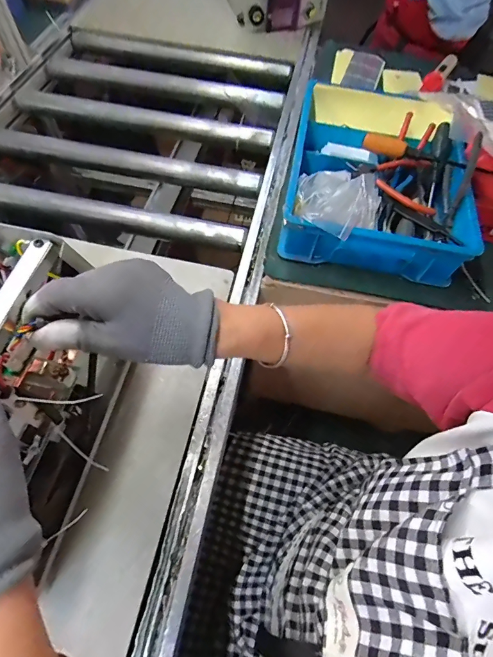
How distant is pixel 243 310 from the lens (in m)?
0.331

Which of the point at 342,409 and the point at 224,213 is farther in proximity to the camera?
the point at 224,213

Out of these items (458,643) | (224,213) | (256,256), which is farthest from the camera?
(224,213)

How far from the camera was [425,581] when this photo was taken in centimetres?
23.7

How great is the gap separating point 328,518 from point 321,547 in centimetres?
3.8

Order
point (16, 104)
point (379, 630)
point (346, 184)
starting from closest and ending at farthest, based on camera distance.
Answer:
point (379, 630)
point (346, 184)
point (16, 104)

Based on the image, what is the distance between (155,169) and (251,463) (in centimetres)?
59.0

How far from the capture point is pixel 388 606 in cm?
26.0

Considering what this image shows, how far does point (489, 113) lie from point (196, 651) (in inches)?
40.73

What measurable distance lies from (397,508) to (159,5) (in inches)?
59.18

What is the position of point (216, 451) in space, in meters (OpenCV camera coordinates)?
(-0.037, 0.151, 0.447)

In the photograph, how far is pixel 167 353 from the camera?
0.919 ft

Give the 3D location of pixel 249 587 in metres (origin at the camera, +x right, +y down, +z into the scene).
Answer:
(0.003, 0.372, 0.525)

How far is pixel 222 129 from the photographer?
0.798 m

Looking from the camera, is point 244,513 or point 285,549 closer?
point 285,549

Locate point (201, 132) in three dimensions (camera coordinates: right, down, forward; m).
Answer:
(-0.103, -0.447, 0.821)

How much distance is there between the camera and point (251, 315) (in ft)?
1.076

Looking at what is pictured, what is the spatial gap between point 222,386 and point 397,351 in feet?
0.790

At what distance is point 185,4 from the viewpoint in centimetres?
113.9

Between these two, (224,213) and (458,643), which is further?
(224,213)

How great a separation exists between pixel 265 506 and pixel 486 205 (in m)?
0.576

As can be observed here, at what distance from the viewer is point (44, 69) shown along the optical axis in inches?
34.82

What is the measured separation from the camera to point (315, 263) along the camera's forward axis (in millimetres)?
568
